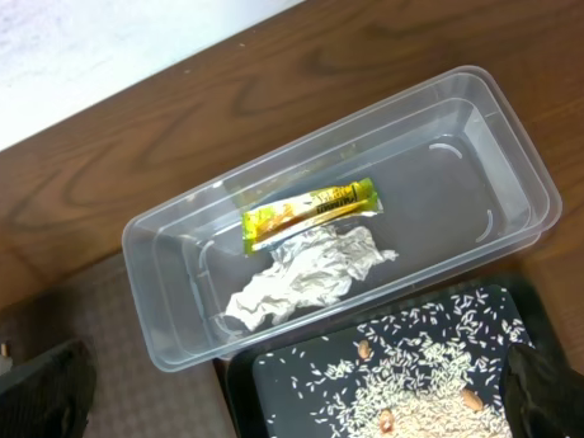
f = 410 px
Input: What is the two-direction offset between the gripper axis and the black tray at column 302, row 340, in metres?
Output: Go 0.008 m right and 0.193 m down.
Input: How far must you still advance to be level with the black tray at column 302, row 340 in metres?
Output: Around 0.243 m to go.
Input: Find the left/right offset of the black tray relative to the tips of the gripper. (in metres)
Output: Roughly 0.008 m right for the black tray.
